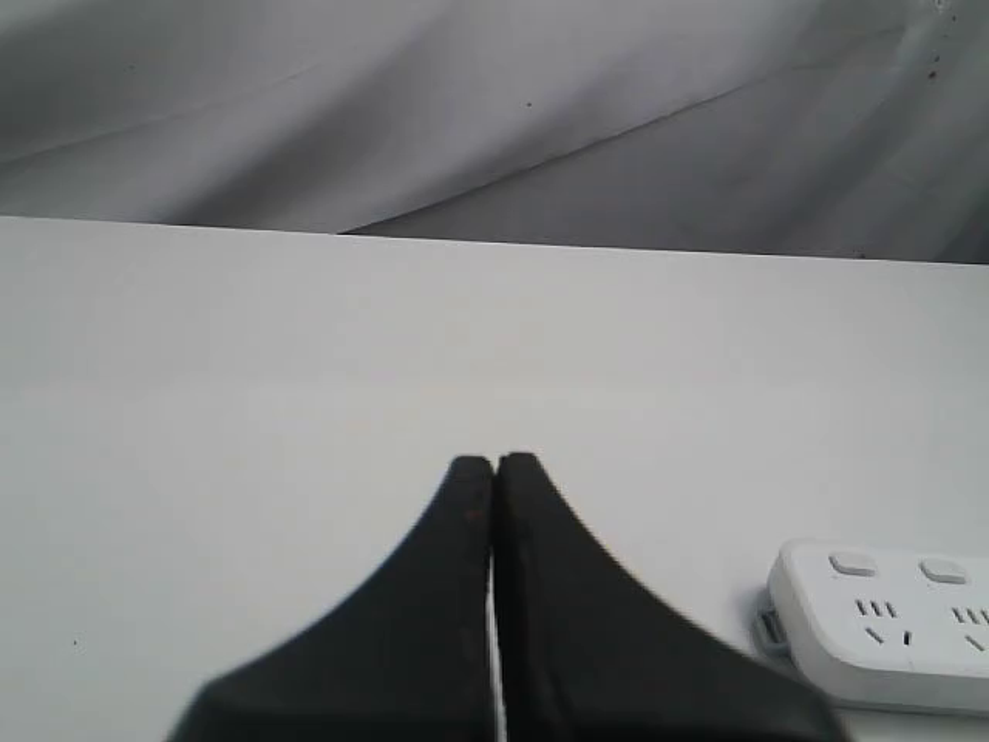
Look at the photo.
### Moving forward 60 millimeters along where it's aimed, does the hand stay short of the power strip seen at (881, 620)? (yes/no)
Yes.

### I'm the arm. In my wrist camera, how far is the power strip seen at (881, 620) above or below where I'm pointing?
Down: 142 millimeters.

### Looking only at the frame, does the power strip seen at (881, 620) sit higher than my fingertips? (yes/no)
No.

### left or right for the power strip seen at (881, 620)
Right.

